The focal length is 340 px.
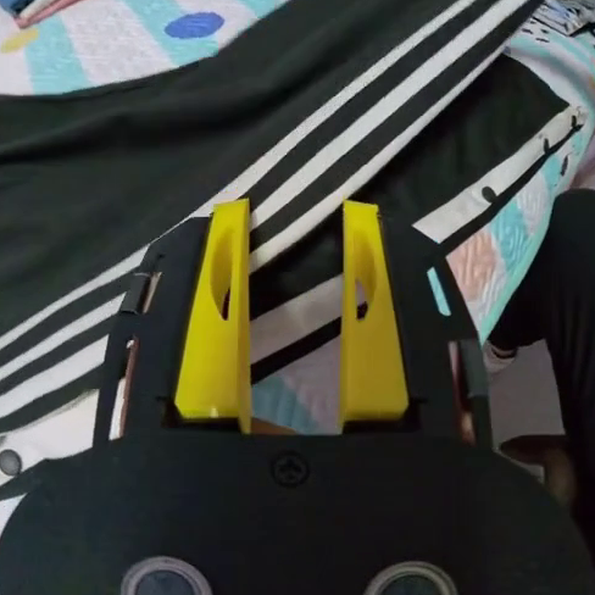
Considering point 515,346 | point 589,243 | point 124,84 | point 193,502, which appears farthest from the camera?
point 515,346

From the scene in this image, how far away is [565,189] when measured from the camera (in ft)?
1.398

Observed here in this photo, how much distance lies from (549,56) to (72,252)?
2.831 ft

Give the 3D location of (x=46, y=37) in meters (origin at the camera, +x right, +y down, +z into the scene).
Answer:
(-0.371, -0.341, 0.311)

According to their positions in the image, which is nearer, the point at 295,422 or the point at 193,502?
the point at 193,502

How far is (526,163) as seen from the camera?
1.088 feet

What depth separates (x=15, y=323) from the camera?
8.24 inches

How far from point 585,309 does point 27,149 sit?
0.645 metres

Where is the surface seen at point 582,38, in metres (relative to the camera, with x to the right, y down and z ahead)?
(0.794, -0.632, 0.541)

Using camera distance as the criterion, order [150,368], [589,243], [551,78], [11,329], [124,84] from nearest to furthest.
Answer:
[150,368] → [11,329] → [124,84] → [589,243] → [551,78]

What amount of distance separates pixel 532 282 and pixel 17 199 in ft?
2.089

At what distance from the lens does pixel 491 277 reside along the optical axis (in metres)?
0.329

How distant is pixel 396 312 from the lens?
85 mm

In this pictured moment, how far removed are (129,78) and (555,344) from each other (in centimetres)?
66.1

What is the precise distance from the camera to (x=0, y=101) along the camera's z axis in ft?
0.752

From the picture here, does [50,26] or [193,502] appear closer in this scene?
[193,502]

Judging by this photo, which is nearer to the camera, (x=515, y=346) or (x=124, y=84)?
(x=124, y=84)

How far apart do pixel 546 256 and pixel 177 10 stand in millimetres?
648

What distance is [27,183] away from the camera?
9.42 inches

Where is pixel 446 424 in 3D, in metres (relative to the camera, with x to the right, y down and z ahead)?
(0.030, 0.028, 0.066)

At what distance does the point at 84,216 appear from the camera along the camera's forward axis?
9.26 inches

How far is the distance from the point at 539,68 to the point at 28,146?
798mm

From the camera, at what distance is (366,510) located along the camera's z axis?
0.051m
